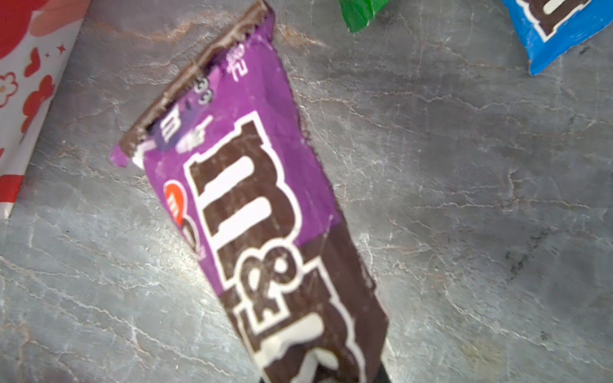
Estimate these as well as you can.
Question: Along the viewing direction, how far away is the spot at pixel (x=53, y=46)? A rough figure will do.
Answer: about 21 cm

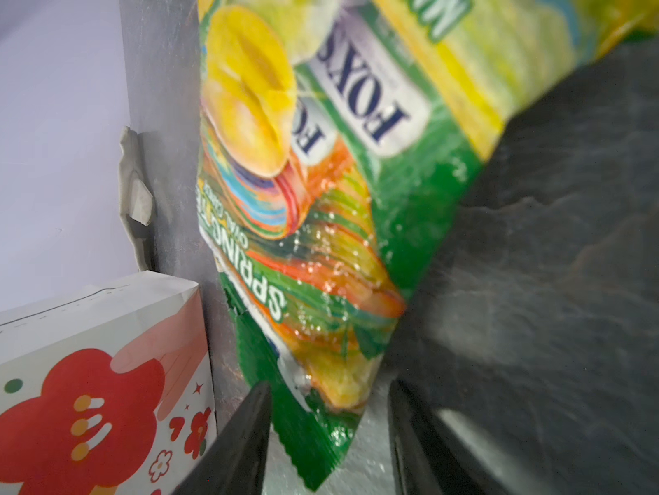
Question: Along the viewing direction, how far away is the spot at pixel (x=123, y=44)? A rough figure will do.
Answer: about 50 cm

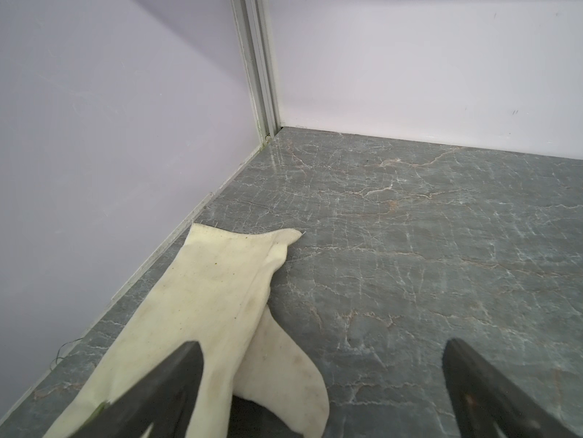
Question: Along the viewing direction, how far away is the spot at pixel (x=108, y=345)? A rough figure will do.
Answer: about 22 cm

